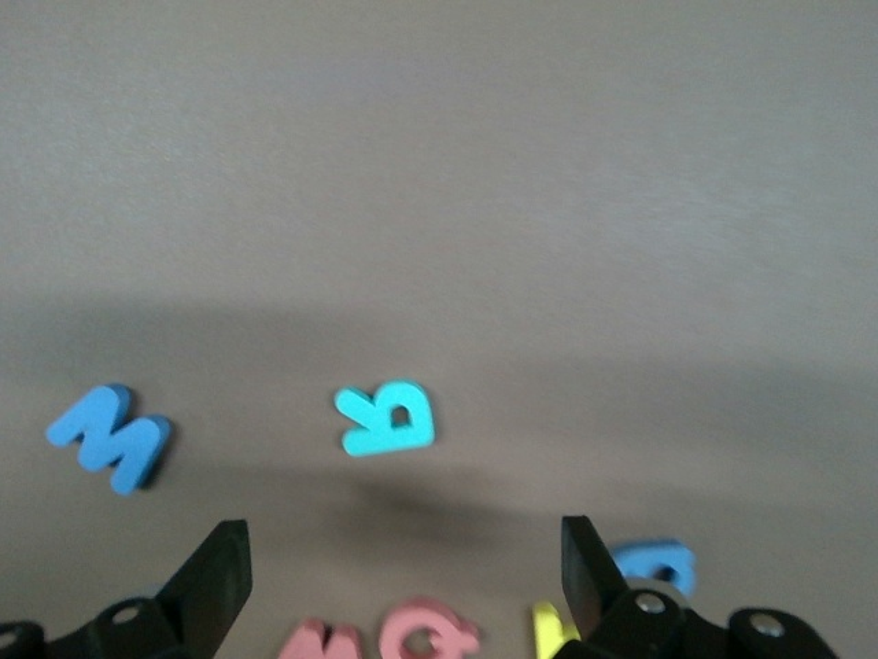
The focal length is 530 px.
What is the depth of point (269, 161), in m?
0.197
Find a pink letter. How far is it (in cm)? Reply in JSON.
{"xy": [453, 634], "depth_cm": 21.0}
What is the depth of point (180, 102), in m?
0.194
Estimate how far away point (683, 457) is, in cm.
21.2
